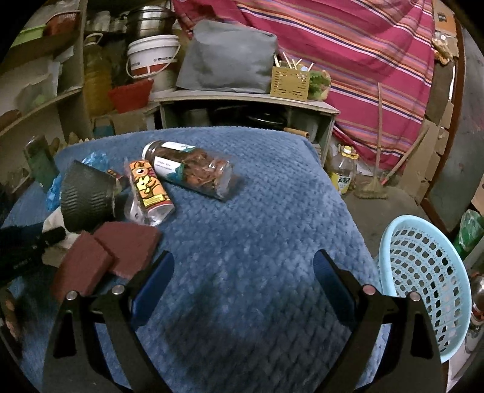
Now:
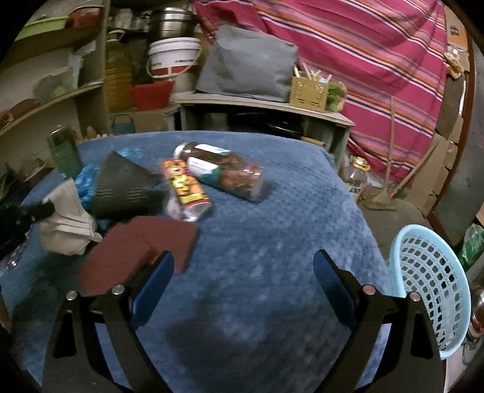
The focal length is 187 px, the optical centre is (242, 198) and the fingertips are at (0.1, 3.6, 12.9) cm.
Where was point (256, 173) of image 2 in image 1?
[221, 169]
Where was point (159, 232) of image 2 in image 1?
[123, 238]
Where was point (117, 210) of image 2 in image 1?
[83, 217]
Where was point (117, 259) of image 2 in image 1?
[82, 268]
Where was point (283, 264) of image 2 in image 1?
[251, 269]
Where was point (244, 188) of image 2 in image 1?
[209, 185]
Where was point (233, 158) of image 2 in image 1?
[199, 154]
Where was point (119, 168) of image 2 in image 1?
[82, 175]
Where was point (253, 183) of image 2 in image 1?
[217, 179]
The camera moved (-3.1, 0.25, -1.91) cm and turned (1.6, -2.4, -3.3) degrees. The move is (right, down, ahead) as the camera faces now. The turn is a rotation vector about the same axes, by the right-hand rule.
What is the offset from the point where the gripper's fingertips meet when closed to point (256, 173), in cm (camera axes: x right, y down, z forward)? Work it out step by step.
In image 1: (221, 169)
Lens distortion: small
Without the rotation = (221, 169) rotated by (-1.6, 2.4, 3.3) degrees = (231, 173)
Disparity in x = 231 - 256 = -25 px
Pixels from centre = 231 - 242 = -11 px
Depth = (focal length · move right - pixels from centre · move ahead) / disparity = (187 · (-3.1) - (-11) · (-1.91)) / (-25) = (-579.7 - 21.01) / (-25) = -600.71 / (-25) = 24.0 cm
Right of the camera = (x - centre x) · depth / focal length = (256 - 242) · 24.0 / 187 = 1.8 cm
Down from the camera = (y - centre y) · depth / focal length = (173 - 198) · 24.0 / 187 = -3.2 cm
From the fingertips = (right, down, depth) - fingertips = (1.8, -3.2, 24.0) - (0.1, 3.6, 12.9) = (1.7, -6.8, 11.1) cm
Would the fingertips close on that exact spot? no
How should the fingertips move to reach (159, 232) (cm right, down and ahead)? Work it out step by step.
In image 1: (123, 238)
Lens distortion: too large to triangulate
Depth by eye ≈ 18.3 cm
Right of the camera ≈ -8.9 cm
Down from the camera ≈ 3.6 cm
From the fingertips = (right, down, depth) - fingertips = (-8.9, 3.6, 18.3) - (0.1, 3.6, 12.9) = (-9.0, 0.0, 5.4) cm
Would the fingertips close on that exact spot? no
